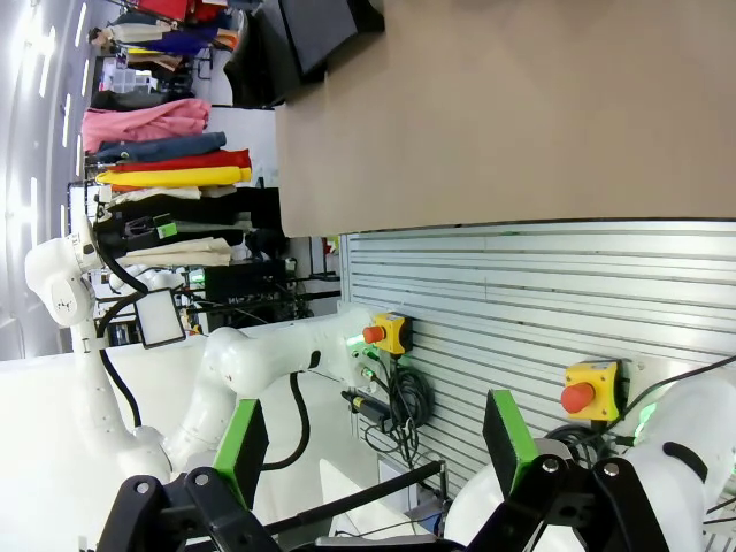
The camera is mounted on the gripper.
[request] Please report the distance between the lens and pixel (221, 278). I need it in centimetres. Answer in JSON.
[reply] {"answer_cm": 317.8}
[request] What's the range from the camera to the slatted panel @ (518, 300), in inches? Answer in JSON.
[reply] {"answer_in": 26.8}
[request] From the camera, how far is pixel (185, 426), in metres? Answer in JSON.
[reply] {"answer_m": 0.834}
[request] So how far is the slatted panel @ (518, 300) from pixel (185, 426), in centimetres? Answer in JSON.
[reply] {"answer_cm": 73.4}
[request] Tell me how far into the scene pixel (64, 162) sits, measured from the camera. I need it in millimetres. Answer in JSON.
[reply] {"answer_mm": 3923}
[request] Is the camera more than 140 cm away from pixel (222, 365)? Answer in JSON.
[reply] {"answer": false}
